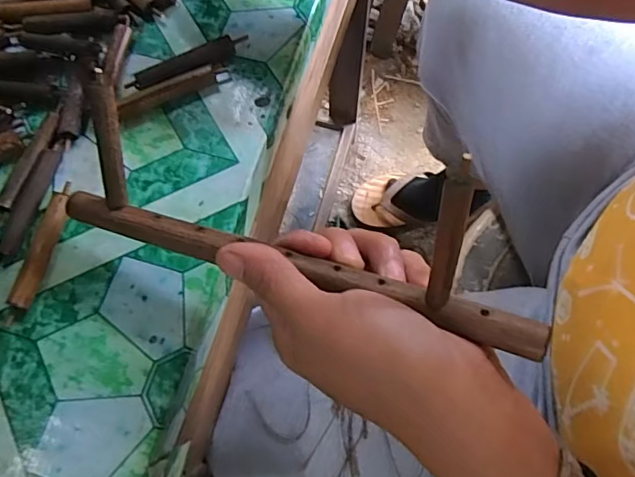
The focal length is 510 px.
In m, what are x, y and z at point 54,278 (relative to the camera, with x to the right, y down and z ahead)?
(-0.142, 0.021, 0.277)

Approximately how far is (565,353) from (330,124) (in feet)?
2.09

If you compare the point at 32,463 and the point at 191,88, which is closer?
the point at 32,463

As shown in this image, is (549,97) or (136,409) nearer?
(136,409)

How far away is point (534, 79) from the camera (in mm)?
401

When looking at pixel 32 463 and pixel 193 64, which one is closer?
pixel 32 463

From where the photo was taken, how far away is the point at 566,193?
0.39m

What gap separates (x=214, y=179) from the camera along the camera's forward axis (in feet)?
0.95

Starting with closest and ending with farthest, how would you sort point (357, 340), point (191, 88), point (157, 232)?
point (357, 340) < point (157, 232) < point (191, 88)

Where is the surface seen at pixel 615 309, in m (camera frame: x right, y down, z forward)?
(0.168, 0.039, 0.291)

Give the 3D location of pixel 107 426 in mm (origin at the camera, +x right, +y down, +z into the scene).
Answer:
(-102, 90, 256)

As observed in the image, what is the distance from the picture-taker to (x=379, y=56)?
984 millimetres

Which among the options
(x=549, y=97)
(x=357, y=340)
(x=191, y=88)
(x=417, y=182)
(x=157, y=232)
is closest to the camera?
(x=357, y=340)

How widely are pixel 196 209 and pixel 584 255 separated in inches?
9.67

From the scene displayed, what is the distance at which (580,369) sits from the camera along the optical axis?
293 millimetres

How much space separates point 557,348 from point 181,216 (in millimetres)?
239

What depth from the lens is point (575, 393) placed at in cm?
29.4

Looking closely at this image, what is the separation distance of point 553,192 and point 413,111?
0.61 meters

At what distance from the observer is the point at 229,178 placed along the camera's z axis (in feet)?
0.95

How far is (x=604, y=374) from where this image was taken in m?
0.28

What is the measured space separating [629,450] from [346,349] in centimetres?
17.7

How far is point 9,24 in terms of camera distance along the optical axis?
0.32 m

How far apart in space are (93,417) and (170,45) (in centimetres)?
22.3
